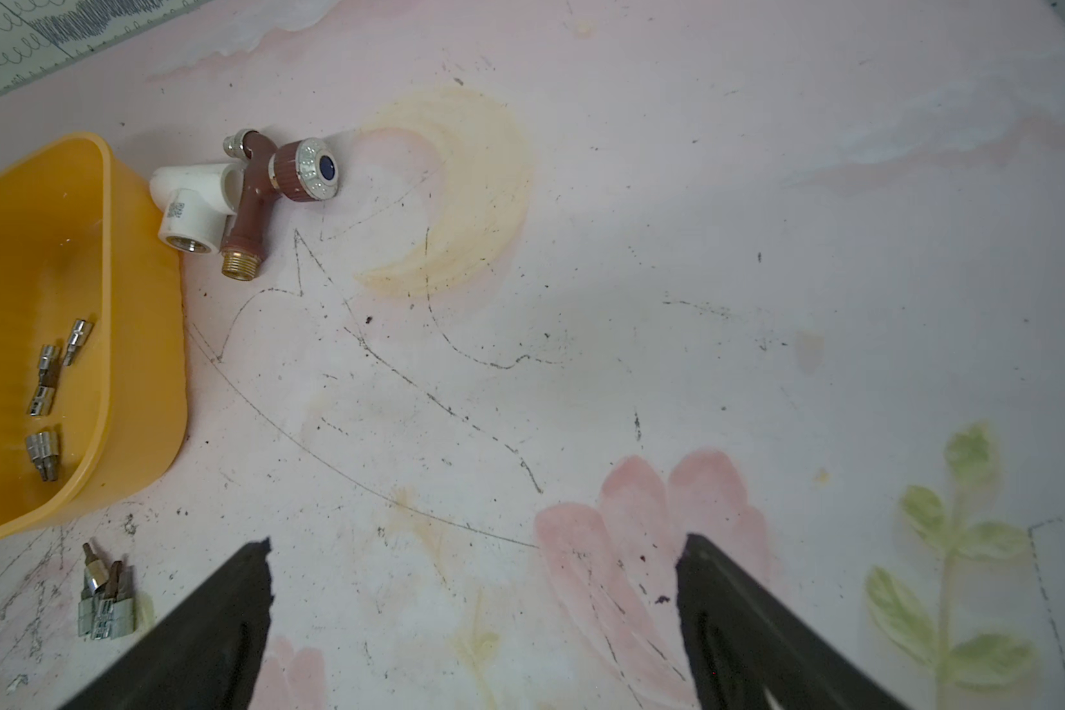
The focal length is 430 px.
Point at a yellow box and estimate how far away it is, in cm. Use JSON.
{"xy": [52, 252], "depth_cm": 36.6}
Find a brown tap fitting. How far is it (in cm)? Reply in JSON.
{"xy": [296, 172], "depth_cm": 28.1}
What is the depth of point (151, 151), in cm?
38.2
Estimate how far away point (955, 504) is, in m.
0.179
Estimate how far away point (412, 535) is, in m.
0.234
